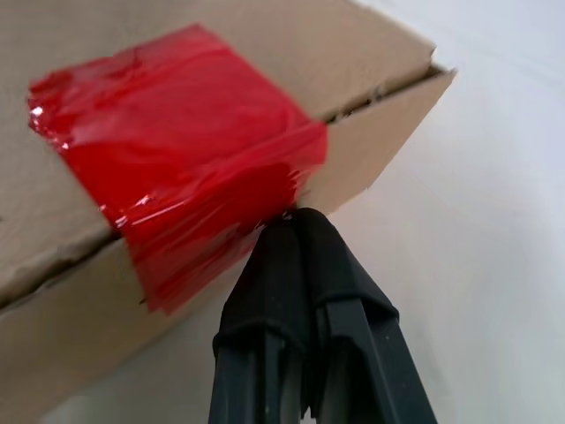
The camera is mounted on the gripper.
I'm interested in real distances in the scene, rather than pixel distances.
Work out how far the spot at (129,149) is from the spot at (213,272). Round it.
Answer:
about 4 centimetres
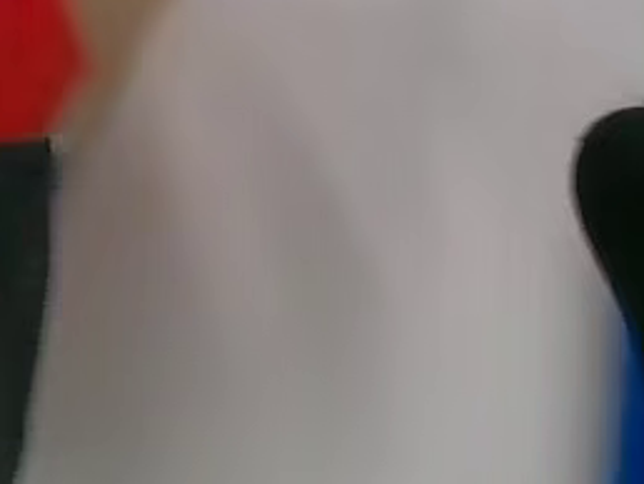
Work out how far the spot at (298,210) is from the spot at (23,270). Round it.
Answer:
about 14 centimetres
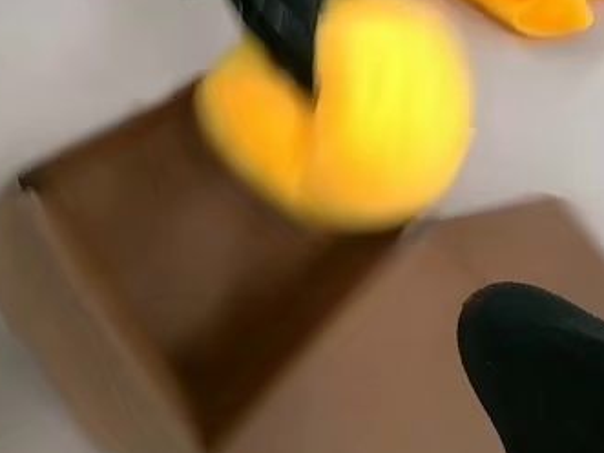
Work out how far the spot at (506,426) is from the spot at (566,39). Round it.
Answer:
about 52 centimetres
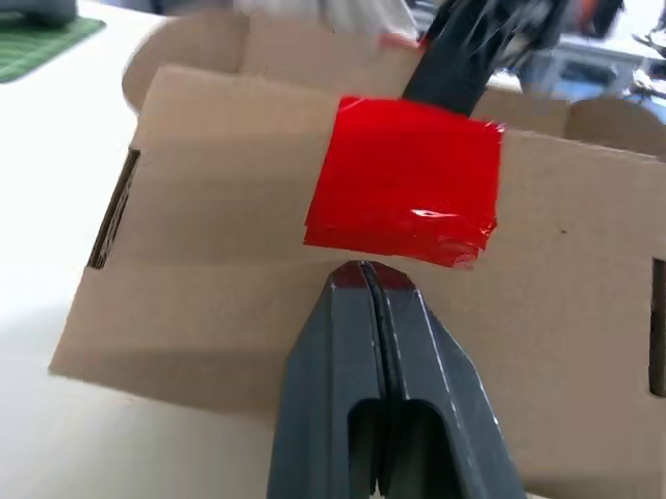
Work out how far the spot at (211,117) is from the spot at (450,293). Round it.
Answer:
about 8 centimetres
